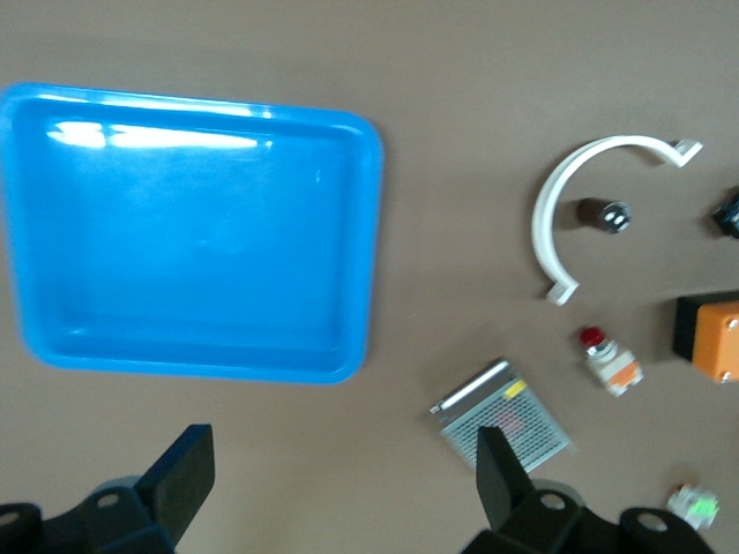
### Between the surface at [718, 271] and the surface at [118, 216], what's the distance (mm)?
624

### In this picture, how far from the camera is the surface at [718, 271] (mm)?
480

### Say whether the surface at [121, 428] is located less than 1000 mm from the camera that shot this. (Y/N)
Y

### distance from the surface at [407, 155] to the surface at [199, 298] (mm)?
253

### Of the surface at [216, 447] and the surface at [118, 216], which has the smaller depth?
surface at [118, 216]

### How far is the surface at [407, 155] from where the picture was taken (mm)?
429

